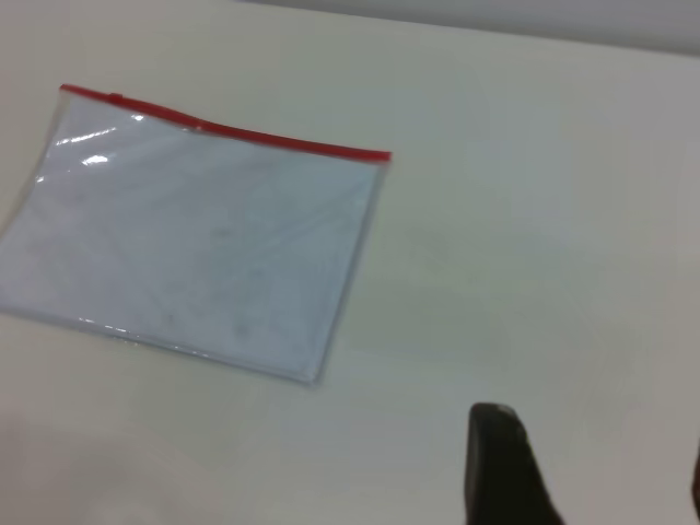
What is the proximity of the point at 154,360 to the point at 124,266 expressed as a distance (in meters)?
0.095

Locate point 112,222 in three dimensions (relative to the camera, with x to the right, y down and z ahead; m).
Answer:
(-0.206, -0.040, 0.593)

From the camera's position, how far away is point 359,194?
597 millimetres

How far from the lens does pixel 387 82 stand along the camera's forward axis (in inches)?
26.17

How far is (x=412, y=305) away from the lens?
538 mm

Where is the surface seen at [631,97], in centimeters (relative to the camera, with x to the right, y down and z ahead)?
(27.4, -16.3, 64.0)

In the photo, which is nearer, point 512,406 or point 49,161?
point 512,406

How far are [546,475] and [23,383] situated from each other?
39.6 centimetres

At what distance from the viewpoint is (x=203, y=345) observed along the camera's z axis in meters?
0.528

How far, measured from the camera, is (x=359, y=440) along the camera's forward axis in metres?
0.485

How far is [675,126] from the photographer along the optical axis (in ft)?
2.034

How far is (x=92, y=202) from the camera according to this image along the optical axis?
604 mm

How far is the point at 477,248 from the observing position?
56.3 cm

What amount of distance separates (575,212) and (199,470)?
372mm

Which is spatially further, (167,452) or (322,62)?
(322,62)

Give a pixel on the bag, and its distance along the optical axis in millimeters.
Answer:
[198,242], 578 millimeters

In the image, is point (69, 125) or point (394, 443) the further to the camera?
point (69, 125)

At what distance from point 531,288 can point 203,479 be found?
0.958 feet
